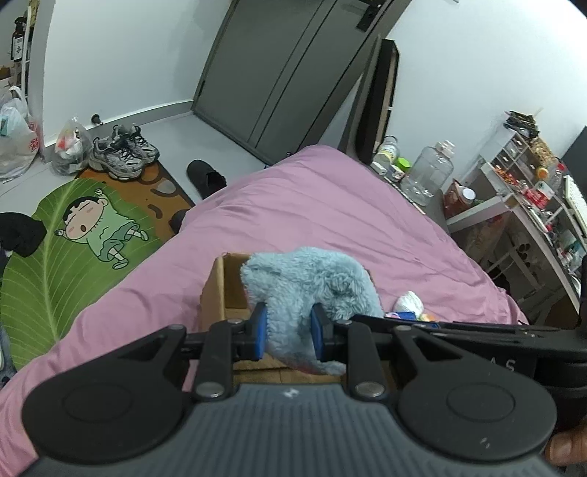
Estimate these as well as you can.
Operator: How far is the leaf rug located at (54, 249) from me, looking through this camera? Measure in meters.
Robot: About 0.602 m
Operator: Which one is more in the foreground, the pink-sheeted bed located at (330, 219) or the dark grey wardrobe located at (278, 73)?
Robot: The pink-sheeted bed
Operator: How far does the dark grey wardrobe located at (278, 73) sit from the pink-sheeted bed located at (330, 219)? Measure in meters.
Robot: About 1.016 m
